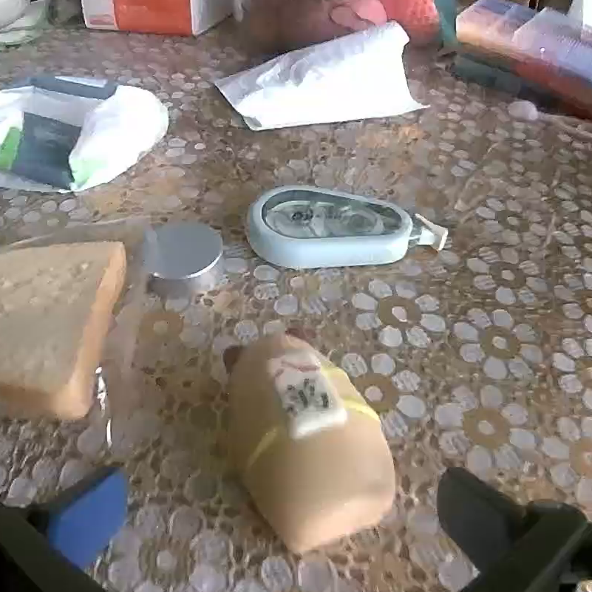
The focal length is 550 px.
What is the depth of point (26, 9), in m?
0.481
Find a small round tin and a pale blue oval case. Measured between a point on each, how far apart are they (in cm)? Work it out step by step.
Small round tin: pixel (182, 262), depth ≈ 24.7 cm
Pale blue oval case: pixel (330, 225), depth ≈ 26.2 cm
Offset across the image ≈ 7.1 cm
Depth offset = 26.2 - 24.7 = 1.5 cm
Total distance = sqrt(offset across the image^2 + depth offset^2) = sqrt(7.1^2 + 1.5^2) = 7.3 cm
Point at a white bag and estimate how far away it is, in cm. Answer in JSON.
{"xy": [327, 77], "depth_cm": 34.2}
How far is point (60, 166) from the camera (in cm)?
30.0
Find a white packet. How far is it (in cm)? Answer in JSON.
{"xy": [68, 132], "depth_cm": 29.0}
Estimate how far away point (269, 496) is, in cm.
16.5
